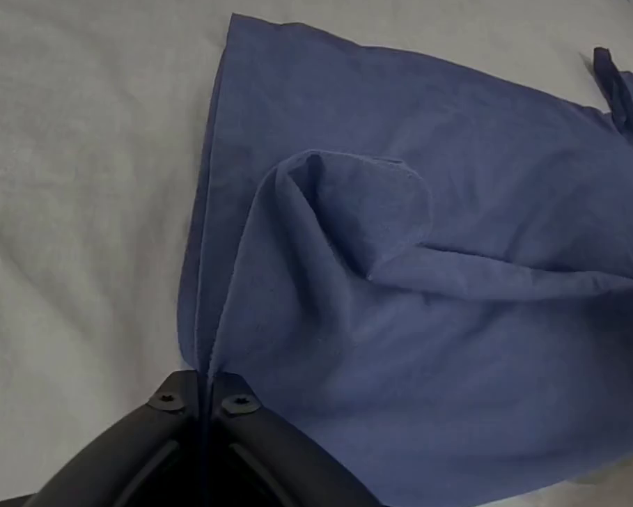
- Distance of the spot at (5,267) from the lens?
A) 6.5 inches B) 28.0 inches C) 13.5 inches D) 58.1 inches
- A
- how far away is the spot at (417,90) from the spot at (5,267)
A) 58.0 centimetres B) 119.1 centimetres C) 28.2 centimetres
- C
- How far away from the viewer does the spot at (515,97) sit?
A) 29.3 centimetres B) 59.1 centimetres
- A
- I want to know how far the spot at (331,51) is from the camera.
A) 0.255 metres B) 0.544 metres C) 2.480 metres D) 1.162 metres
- A
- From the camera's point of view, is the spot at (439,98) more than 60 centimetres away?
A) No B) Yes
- A
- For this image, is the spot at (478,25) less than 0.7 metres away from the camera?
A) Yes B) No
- A
